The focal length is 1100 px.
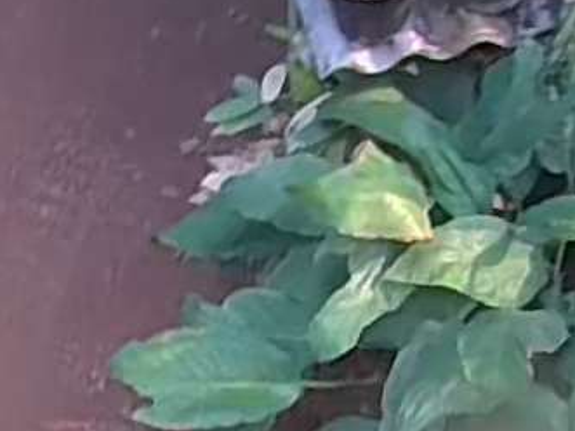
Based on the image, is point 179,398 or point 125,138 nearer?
point 179,398

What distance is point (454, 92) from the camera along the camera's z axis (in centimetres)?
122.7

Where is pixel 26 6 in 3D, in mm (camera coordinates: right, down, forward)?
(-441, -354, 1851)

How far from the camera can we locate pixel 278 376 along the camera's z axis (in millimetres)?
1078

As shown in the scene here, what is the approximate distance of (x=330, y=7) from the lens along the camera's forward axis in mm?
1107

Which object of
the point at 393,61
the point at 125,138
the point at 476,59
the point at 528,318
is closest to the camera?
the point at 528,318

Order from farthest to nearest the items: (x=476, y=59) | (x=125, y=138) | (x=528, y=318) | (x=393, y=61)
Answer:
(x=125, y=138)
(x=476, y=59)
(x=393, y=61)
(x=528, y=318)

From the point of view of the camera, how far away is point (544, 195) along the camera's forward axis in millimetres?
1149

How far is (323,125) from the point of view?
3.983ft

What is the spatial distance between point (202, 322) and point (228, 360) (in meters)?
0.045

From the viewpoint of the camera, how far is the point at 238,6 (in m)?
1.778

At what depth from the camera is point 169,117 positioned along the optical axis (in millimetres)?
1706

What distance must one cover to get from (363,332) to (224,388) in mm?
149

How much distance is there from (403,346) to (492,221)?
14.6cm

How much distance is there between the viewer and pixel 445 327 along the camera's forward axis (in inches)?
39.60

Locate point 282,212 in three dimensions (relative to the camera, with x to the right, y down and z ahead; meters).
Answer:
(-0.005, -0.003, 1.062)

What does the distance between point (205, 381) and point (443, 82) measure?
0.434 meters

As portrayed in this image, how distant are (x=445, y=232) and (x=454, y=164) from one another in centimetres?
7.4

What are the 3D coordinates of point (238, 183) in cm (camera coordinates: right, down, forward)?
(-4.9, -3.2, 110.5)

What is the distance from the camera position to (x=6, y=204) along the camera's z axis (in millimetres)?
1651

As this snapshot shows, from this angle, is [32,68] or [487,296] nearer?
[487,296]

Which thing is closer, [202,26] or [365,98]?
[365,98]

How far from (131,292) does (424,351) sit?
65.6 cm
